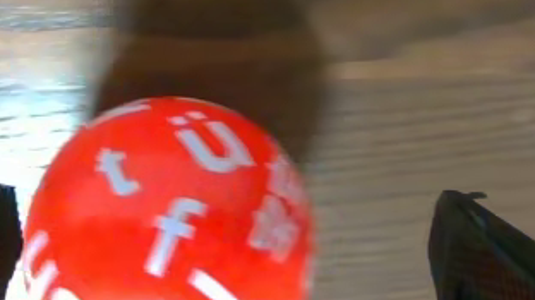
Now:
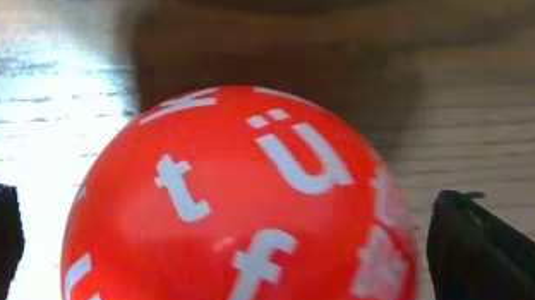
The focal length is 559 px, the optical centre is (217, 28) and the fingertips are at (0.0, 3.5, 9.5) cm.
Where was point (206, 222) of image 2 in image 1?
[136, 195]
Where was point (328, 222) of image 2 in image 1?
[231, 192]
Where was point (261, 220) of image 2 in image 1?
[179, 192]
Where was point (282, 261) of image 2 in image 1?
[194, 222]
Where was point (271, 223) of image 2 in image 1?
[186, 194]
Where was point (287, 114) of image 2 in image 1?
[203, 114]
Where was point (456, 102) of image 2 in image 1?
[358, 108]
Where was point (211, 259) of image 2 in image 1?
[138, 223]
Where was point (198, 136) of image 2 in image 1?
[131, 133]
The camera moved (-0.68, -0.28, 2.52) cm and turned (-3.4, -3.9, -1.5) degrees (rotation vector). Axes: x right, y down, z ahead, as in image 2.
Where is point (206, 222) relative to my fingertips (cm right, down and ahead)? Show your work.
Same point in image 1: (136, 195)
Lens distortion: small
Without the rotation = (136, 195) rotated by (3.4, 3.9, 1.5) degrees = (172, 157)
Disparity in y = 157 - 222 = -65 px
Pixels from centre = 157 - 28 = 129 px
Depth = (focal length · move down - pixels from centre · move ahead) / disparity = (559 · (-0.28) - 129 · 2.52) / (-65) = (-156.52 - 325.08) / (-65) = -481.6 / (-65) = 7.4 cm
Right of the camera = (x - centre x) · depth / focal length = (206 - 217) · 7.4 / 559 = -0.1 cm
Down from the camera = (y - centre y) · depth / focal length = (222 - 28) · 7.4 / 559 = 2.6 cm
Offset = (right, down, depth) - fingertips = (-0.1, 2.6, 7.4) - (0.0, 3.5, 9.5) = (-0.1, -0.9, -2.1) cm
Between the fingers? maybe
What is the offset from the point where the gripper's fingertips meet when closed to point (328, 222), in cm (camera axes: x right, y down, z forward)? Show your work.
Same point in image 1: (231, 192)
Lens distortion: small
Without the rotation = (231, 192) rotated by (3.4, 3.9, 1.5) degrees = (265, 158)
Disparity in y = 158 - 222 = -64 px
Pixels from centre = 158 - 28 = 130 px
Depth = (focal length · move down - pixels from centre · move ahead) / disparity = (559 · (-0.28) - 130 · 2.52) / (-64) = (-156.52 - 327.6) / (-64) = -484.12 / (-64) = 7.6 cm
Right of the camera = (x - centre x) · depth / focal length = (328 - 217) · 7.6 / 559 = 1.5 cm
Down from the camera = (y - centre y) · depth / focal length = (222 - 28) · 7.6 / 559 = 2.6 cm
Offset = (right, down, depth) - fingertips = (1.5, 2.6, 7.6) - (0.0, 3.5, 9.5) = (1.5, -0.9, -1.9) cm
Between the fingers? maybe
